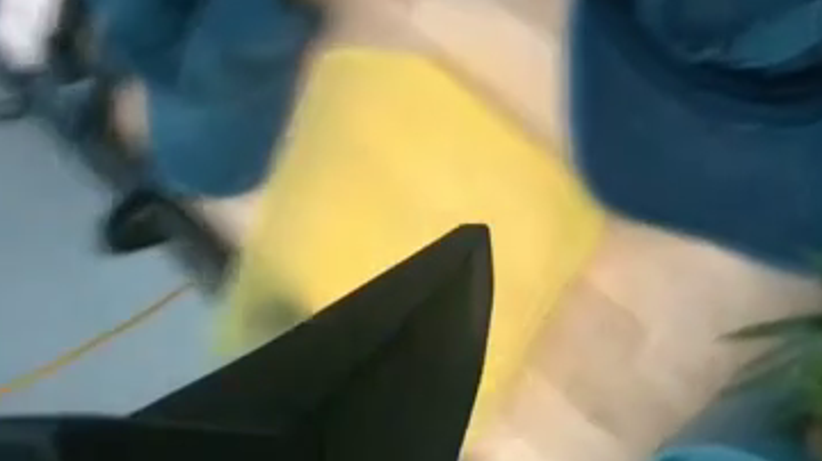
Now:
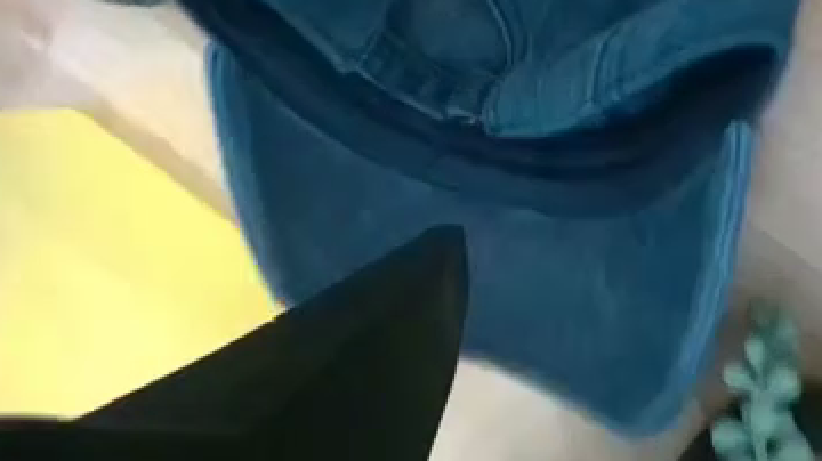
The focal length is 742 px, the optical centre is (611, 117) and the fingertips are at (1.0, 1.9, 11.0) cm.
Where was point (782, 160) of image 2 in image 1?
out of view
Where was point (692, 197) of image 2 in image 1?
out of view
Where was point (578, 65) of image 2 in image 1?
[801, 21]
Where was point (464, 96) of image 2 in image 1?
[715, 46]
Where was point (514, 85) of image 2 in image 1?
[751, 36]
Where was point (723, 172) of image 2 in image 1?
out of view
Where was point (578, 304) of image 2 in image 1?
[778, 188]
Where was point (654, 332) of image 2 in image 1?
out of view
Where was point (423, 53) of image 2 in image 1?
[686, 19]
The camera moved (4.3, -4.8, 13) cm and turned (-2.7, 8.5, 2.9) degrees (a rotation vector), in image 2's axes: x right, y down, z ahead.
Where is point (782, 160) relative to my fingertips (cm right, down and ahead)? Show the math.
Same point in image 1: out of view, so can't triangulate
Estimated depth ≈ 23.9 cm
Right of the camera = (x − centre x) × depth / focal length = (782 − 611) × 23.9 / 742 = 5.5 cm
Down from the camera = (y − centre y) × depth / focal length = (160 − 117) × 23.9 / 742 = 1.4 cm
Offset = (right, down, depth) − fingertips = (5.5, 1.4, 23.9) − (1.0, 1.9, 11.0) = (4.5, -0.5, 12.9) cm
Between the fingers? no
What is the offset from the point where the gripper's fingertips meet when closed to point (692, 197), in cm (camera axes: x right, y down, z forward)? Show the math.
Same point in image 1: out of view, so can't triangulate
Estimated depth ≈ 21.7 cm
Right of the camera = (x − centre x) × depth / focal length = (692 − 611) × 21.7 / 742 = 2.4 cm
Down from the camera = (y − centre y) × depth / focal length = (197 − 117) × 21.7 / 742 = 2.3 cm
Offset = (right, down, depth) − fingertips = (2.4, 2.3, 21.7) − (1.0, 1.9, 11.0) = (1.4, 0.4, 10.7) cm
Between the fingers? no
